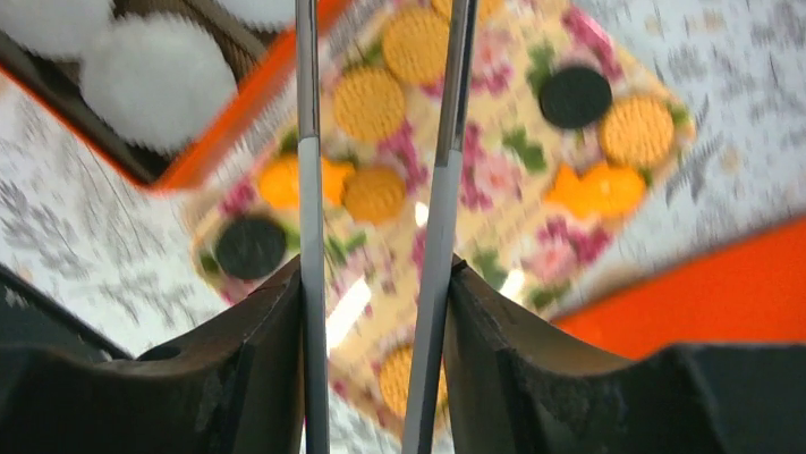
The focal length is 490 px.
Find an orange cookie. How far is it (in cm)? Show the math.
Position in the image: (370, 95)
Edge pixels: (369, 68), (369, 142)
Size in pixels = 142 - 68 = 74 px
Real size: about 4.9 cm
Distance = focal length * real size / size in pixels = 490 * 4.9 / 74 = 32.4 cm
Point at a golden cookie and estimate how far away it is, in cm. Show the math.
Position in the image: (637, 129)
Edge pixels: (601, 124), (673, 136)
Size in pixels = sqrt((673 - 601)^2 + (136 - 124)^2) = 73 px
Real size: about 4.8 cm
Distance = focal length * real size / size in pixels = 490 * 4.8 / 73 = 32.2 cm
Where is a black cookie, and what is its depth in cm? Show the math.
Position in the image: (577, 90)
Edge pixels: (542, 113), (607, 80)
Size in pixels = sqrt((607 - 542)^2 + (113 - 80)^2) = 73 px
Real size: about 4.7 cm
Distance = focal length * real size / size in pixels = 490 * 4.7 / 73 = 31.5 cm
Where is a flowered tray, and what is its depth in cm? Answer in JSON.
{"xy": [529, 243], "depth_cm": 33.6}
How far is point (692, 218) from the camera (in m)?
0.339
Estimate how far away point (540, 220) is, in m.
0.335
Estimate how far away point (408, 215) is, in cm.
33.4
